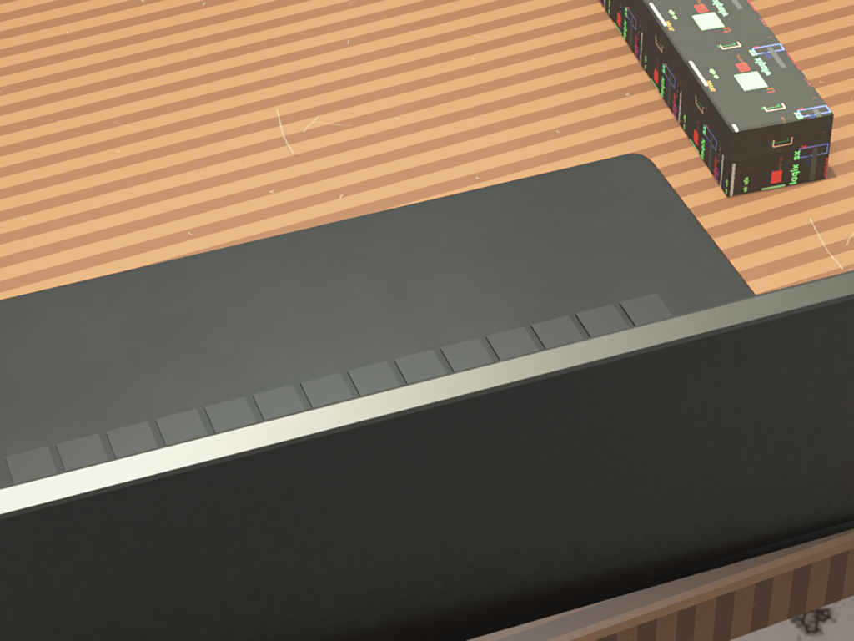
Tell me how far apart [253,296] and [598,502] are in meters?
0.255

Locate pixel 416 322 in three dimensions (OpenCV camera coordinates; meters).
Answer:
(-0.004, 0.001, 0.874)

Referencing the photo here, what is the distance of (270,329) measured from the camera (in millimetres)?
873

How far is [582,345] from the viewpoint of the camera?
57.2cm

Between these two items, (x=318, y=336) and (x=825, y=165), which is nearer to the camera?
(x=318, y=336)

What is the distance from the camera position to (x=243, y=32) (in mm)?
1063

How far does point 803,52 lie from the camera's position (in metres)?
1.042

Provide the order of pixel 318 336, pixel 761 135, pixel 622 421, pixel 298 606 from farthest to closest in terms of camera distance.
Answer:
pixel 761 135 > pixel 318 336 > pixel 298 606 > pixel 622 421

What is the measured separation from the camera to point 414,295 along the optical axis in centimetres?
88.7

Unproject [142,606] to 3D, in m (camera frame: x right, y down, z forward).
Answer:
(-0.080, 0.080, 0.621)

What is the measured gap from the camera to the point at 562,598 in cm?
75.7

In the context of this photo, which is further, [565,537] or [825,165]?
[825,165]

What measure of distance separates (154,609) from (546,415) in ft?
0.419

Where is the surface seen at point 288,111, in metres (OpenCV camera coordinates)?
(-0.063, -0.095, 1.011)

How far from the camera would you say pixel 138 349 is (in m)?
0.865

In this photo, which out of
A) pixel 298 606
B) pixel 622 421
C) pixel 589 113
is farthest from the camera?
pixel 589 113

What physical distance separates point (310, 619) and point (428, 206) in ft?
0.945

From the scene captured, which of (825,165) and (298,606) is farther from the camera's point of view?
(825,165)

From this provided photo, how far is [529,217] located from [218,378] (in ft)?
0.520

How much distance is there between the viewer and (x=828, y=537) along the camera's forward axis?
79.7cm

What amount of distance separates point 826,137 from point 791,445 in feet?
0.955

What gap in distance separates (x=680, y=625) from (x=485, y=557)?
0.396 ft

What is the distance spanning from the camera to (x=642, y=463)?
65.5cm
